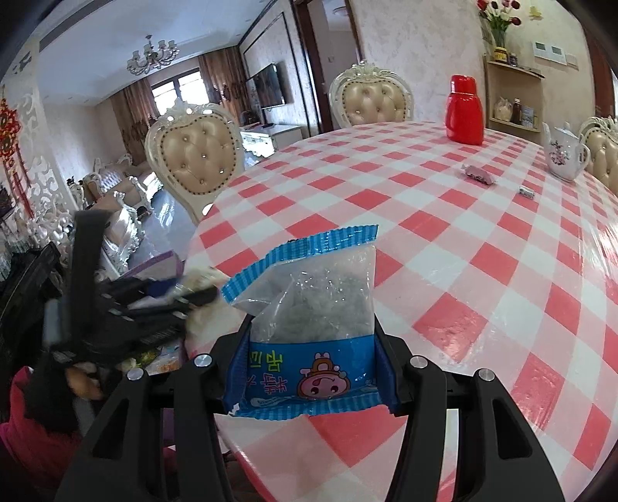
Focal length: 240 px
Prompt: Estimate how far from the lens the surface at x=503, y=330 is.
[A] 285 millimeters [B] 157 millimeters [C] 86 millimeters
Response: [B] 157 millimeters

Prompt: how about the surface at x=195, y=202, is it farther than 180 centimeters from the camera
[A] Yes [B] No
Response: [B] No

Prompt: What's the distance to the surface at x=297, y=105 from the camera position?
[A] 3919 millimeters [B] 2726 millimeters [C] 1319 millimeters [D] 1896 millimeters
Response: [B] 2726 millimeters

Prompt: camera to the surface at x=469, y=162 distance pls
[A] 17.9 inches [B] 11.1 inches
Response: [A] 17.9 inches

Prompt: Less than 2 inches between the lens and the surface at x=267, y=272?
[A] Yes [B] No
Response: [B] No

